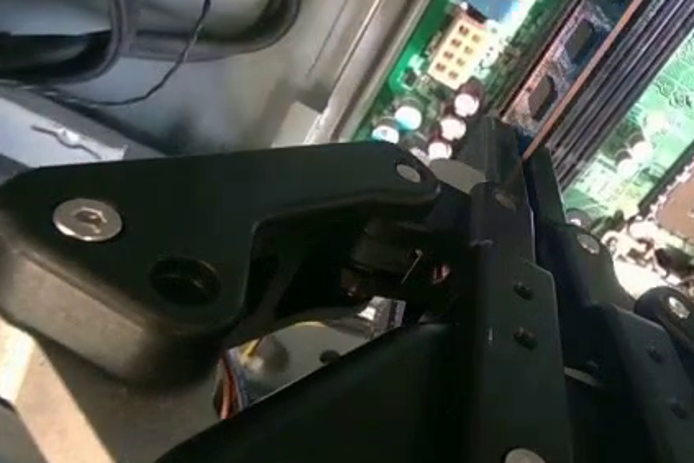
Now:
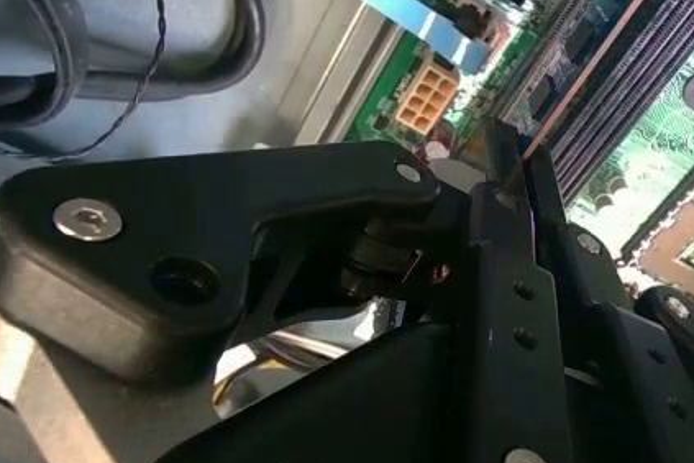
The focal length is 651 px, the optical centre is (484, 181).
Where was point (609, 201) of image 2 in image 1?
[628, 155]
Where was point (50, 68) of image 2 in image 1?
[103, 26]
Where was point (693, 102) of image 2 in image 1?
out of view
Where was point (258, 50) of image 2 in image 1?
[296, 10]
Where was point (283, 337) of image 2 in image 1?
hidden
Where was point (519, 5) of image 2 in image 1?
out of view
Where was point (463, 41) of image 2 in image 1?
out of view
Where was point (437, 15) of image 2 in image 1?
out of view
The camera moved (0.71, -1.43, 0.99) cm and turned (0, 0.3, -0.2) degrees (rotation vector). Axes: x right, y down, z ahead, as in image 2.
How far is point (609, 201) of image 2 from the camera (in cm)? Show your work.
Match in image 1: (628, 155)
Lens distortion: small
Without the rotation = (628, 155) rotated by (0, -0.3, 0.2) degrees = (625, 156)
Shift in y = 156 - 201 = -45 px
Pixels from centre = 156 - 181 = -25 px
Depth = (focal length × move down - pixels from centre × move ahead) / shift = (651 × (-1.43) - (-25) × 0.99) / (-45) = (-930.93 - (-24.75)) / (-45) = -906.18 / (-45) = 20.1 cm
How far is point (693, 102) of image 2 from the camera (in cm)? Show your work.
Match in image 1: out of view, so can't triangulate
Estimated depth ≈ 18.4 cm
